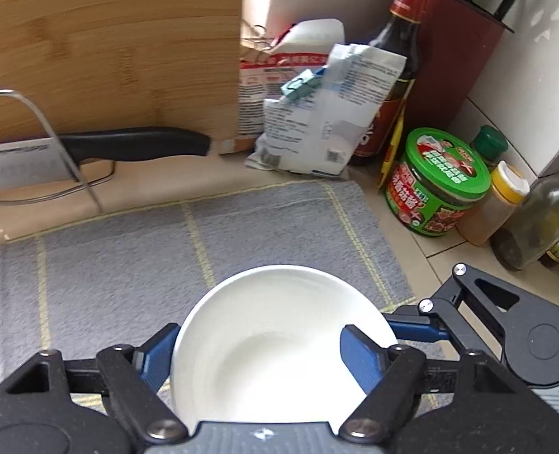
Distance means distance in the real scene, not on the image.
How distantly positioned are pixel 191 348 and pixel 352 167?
31.7 cm

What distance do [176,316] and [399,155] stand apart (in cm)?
29.3

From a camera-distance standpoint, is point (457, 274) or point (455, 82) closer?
point (457, 274)

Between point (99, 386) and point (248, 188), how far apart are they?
0.28 metres

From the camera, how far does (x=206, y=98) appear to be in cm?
27.3

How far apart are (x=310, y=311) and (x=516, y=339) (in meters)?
0.10

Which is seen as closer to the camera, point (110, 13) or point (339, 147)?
point (110, 13)

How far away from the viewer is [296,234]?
1.042 ft

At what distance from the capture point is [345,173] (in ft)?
1.22

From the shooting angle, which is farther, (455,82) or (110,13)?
(455,82)

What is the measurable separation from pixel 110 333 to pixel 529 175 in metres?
0.47

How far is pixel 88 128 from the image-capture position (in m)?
0.24

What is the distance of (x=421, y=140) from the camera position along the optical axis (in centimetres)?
33.1

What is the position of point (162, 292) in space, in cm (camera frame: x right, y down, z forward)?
(-9.4, 5.2, 25.8)

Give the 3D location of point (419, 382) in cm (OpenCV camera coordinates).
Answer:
(3.9, 4.2, 8.1)

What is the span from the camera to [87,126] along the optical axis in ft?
0.78

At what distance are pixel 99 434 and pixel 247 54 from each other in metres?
0.34

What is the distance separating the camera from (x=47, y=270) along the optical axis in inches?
9.58

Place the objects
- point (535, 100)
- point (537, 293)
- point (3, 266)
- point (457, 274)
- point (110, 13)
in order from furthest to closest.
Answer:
1. point (537, 293)
2. point (535, 100)
3. point (3, 266)
4. point (110, 13)
5. point (457, 274)

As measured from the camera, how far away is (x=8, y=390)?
0.06 metres

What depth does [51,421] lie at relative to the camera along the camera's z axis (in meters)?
0.05

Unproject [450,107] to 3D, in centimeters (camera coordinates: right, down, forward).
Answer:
(21.4, -15.2, 36.6)

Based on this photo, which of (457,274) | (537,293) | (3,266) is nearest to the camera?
(457,274)
